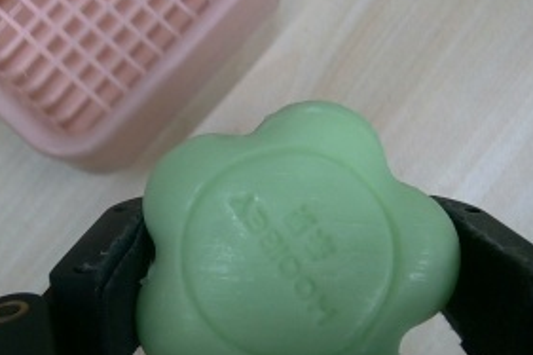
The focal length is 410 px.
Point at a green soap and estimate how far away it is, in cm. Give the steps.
Pixel: (306, 266)
Opposite edges: (156, 252), (455, 272)
Apparent size = √((455 - 156)² + (272 - 252)²) = 300 px
Physical size ≈ 5.6 cm
Depth = focal length × physical size / apparent size = 410 × 5.6 / 300 = 7.7 cm
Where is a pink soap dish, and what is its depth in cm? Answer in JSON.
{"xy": [84, 50], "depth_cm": 15.8}
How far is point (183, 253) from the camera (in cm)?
7.2
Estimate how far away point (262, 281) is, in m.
0.071
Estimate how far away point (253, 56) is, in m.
0.174
